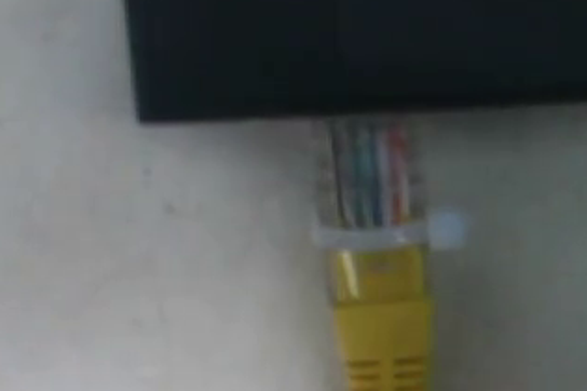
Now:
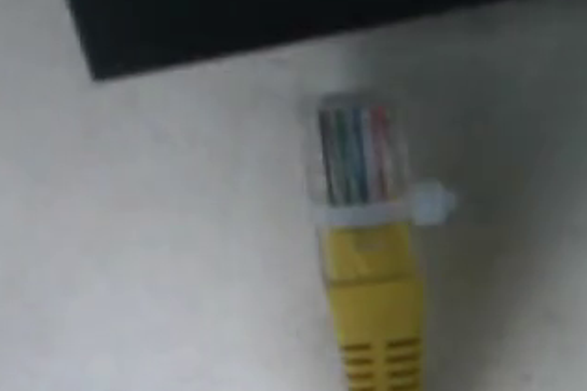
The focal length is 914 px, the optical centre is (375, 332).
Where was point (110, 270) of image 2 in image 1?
[82, 353]
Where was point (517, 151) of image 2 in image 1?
[534, 281]
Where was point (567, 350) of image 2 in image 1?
out of view
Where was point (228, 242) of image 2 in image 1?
[218, 338]
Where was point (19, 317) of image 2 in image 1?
out of view
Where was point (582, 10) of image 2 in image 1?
out of view
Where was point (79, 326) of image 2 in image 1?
out of view
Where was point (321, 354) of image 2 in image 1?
out of view
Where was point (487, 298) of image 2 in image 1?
out of view
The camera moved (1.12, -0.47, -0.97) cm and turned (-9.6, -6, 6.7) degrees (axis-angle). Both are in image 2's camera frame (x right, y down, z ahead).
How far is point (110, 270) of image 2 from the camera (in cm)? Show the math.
Same point in image 1: (82, 353)
Lens distortion: small
Corrected for the turn = (82, 353) rotated by (9.6, 6, -6.7) degrees = (178, 229)
Shift in x = 178 - 110 = 68 px
Pixels from centre = 178 - 375 = -197 px
Depth = (focal length * move right - pixels from centre * move ahead) / shift = (914 * 1.12 - (-197) * (-0.97)) / 68 = (1023.68 - 191.09) / 68 = 832.59 / 68 = 12.2 cm
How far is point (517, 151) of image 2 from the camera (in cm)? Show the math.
Same point in image 1: (534, 281)
Lens distortion: small
Corrected for the turn = (534, 281) rotated by (9.6, 6, -6.7) degrees = (624, 96)
Shift in x = 624 - 517 = 107 px
Pixels from centre = 624 - 375 = 249 px
Depth = (focal length * move right - pixels from centre * move ahead) / shift = (914 * 1.12 - 249 * (-0.97)) / 107 = (1023.68 - (-241.53)) / 107 = 1265.21 / 107 = 11.8 cm
